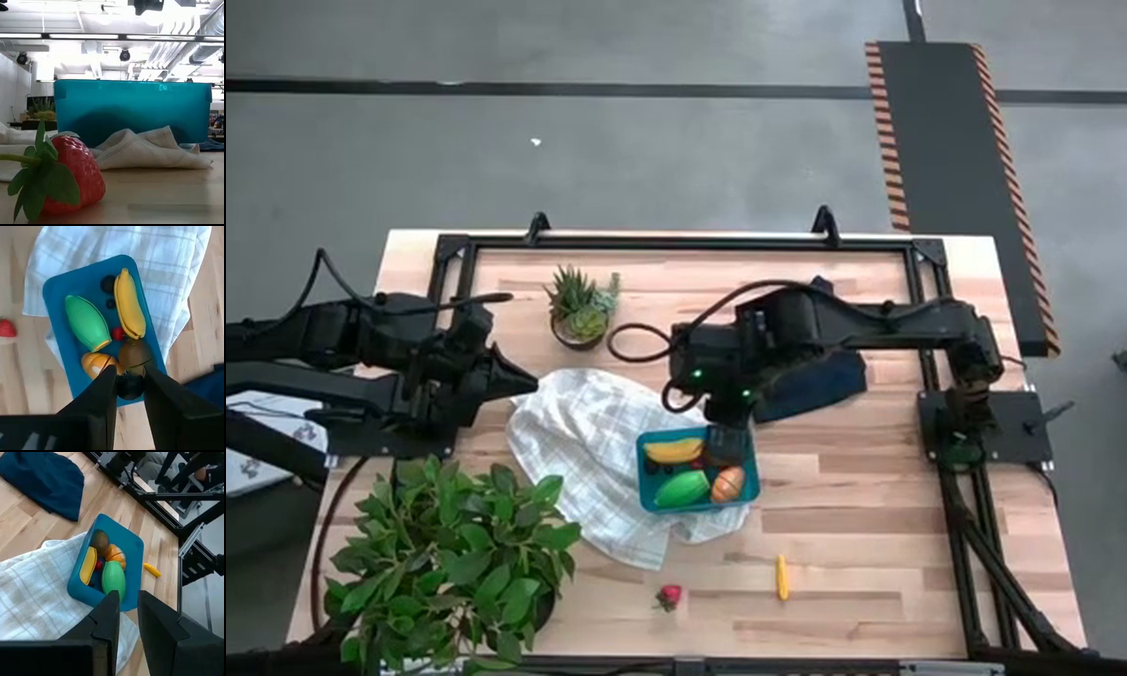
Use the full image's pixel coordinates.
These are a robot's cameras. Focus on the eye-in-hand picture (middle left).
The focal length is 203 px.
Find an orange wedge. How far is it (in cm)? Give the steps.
Pixel: (95, 361)
Opposite edges: (83, 367), (117, 361)
Apparent span = sqrt((117 - 83)^2 + (367 - 361)^2) = 35 px
True span: about 5.2 cm
Distance = focal length * true span / apparent span = 203 * 5.2 / 35 = 30.2 cm
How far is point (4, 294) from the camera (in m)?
0.364
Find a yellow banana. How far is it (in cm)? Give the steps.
Pixel: (130, 304)
Opposite edges: (119, 274), (137, 339)
Apparent span = sqrt((137 - 119)^2 + (339 - 274)^2) = 67 px
True span: about 9.3 cm
Distance = focal length * true span / apparent span = 203 * 9.3 / 67 = 28.2 cm
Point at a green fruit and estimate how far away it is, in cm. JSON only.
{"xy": [87, 322], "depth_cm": 28.3}
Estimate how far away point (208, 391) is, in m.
0.325
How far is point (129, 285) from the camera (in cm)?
28.0
